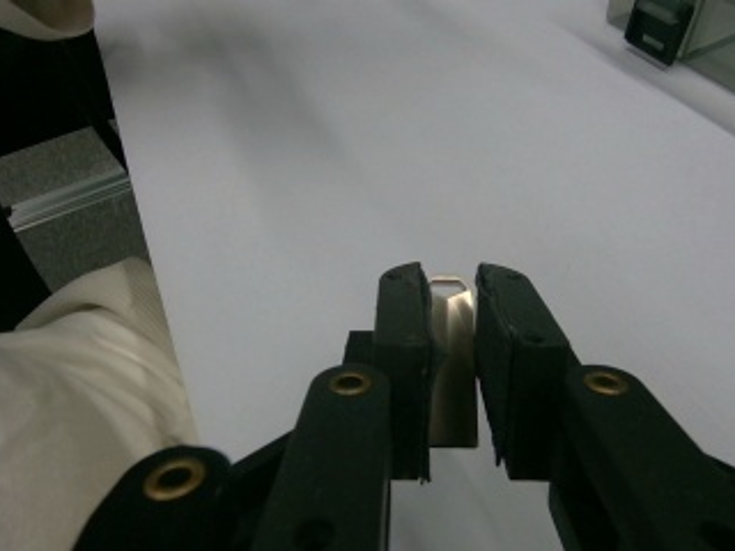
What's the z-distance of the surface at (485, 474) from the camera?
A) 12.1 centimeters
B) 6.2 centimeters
A)

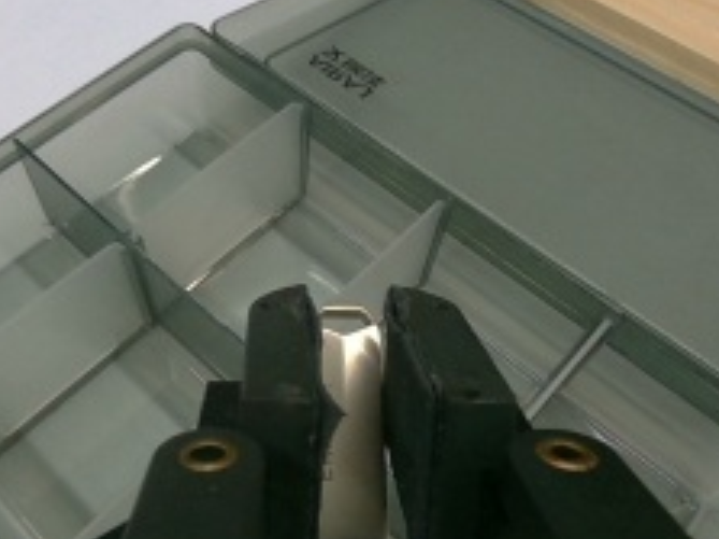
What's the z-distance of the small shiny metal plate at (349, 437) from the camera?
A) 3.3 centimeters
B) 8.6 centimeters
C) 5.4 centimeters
B)

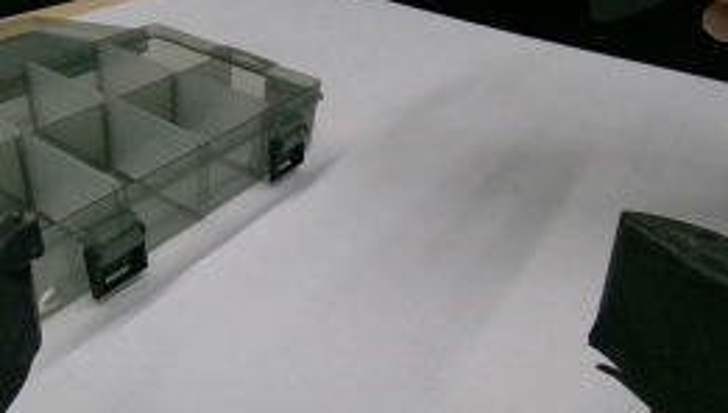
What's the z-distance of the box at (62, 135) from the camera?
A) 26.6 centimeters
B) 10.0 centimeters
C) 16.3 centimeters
A)

